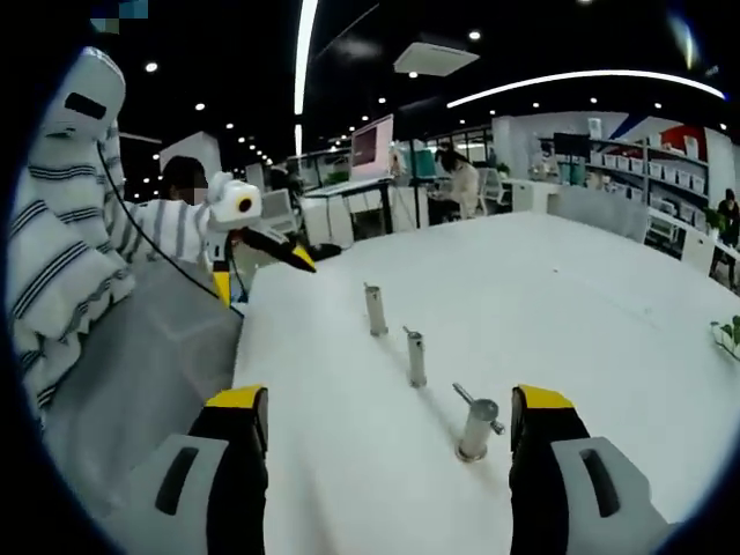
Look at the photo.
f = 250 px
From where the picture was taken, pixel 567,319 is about 0.275 metres away.
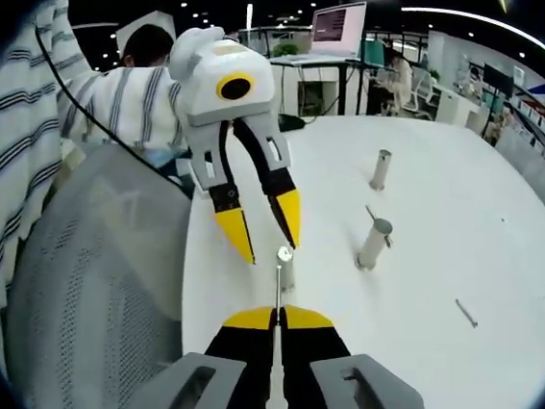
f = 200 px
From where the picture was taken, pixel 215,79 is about 0.117 metres away.
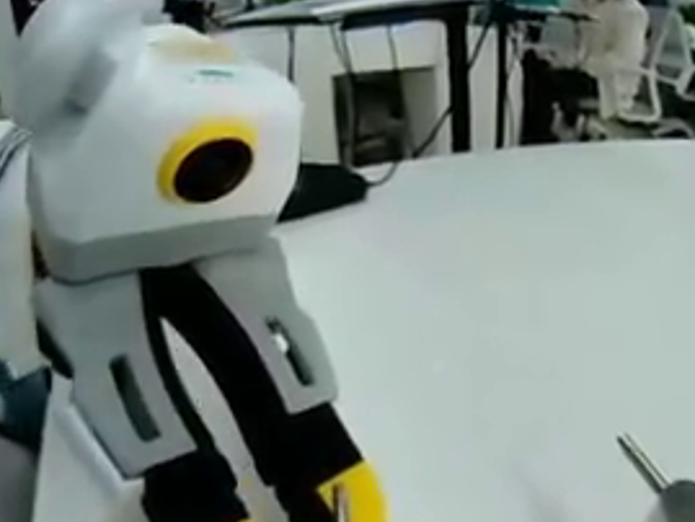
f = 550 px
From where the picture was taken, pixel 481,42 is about 1.849 metres away.
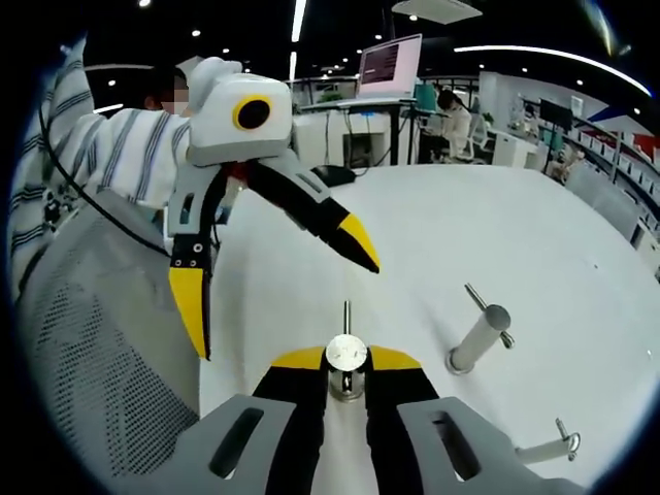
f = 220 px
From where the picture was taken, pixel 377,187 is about 0.400 metres away.
